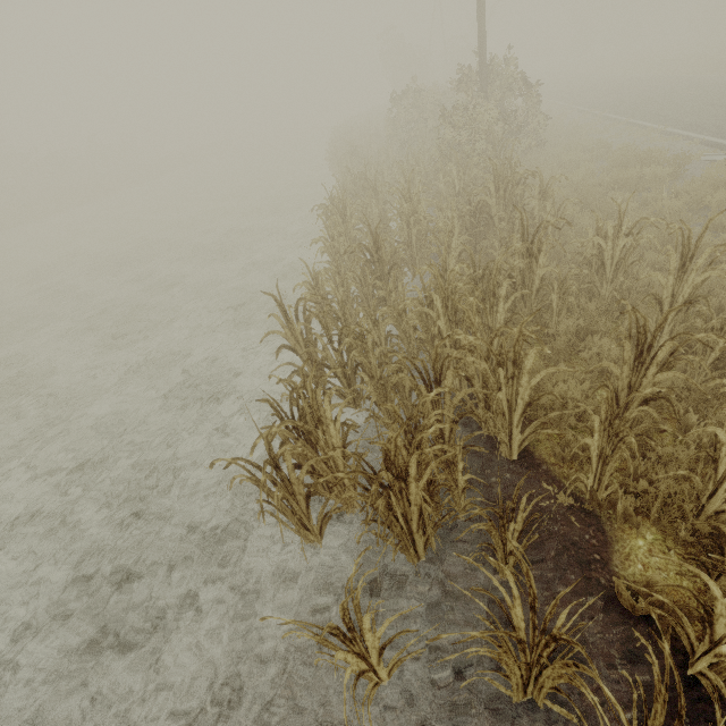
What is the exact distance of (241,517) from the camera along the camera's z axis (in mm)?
4496

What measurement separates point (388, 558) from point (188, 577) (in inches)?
89.0

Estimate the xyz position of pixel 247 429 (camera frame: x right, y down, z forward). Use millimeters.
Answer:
(-1823, 1050, 5746)

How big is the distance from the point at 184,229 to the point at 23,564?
17722 mm

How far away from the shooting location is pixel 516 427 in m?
3.86

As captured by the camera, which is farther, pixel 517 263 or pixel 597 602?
pixel 517 263

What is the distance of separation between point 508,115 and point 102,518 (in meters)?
15.7

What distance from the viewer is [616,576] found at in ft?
10.2

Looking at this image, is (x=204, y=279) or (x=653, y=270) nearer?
(x=653, y=270)

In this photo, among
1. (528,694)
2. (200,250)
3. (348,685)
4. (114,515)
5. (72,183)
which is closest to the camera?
(528,694)

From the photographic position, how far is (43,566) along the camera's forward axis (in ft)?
14.9

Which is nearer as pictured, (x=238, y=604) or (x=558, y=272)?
(x=238, y=604)

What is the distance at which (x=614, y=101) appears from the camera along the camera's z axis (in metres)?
19.9

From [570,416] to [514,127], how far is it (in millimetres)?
12585

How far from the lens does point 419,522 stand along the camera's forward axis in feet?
10.4

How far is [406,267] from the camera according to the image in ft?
28.2

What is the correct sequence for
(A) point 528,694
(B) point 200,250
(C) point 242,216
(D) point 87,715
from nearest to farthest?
1. (A) point 528,694
2. (D) point 87,715
3. (B) point 200,250
4. (C) point 242,216

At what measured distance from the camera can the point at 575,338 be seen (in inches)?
209

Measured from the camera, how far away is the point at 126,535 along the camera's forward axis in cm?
464

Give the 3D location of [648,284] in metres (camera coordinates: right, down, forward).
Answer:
(4.82, -1.33, 6.13)
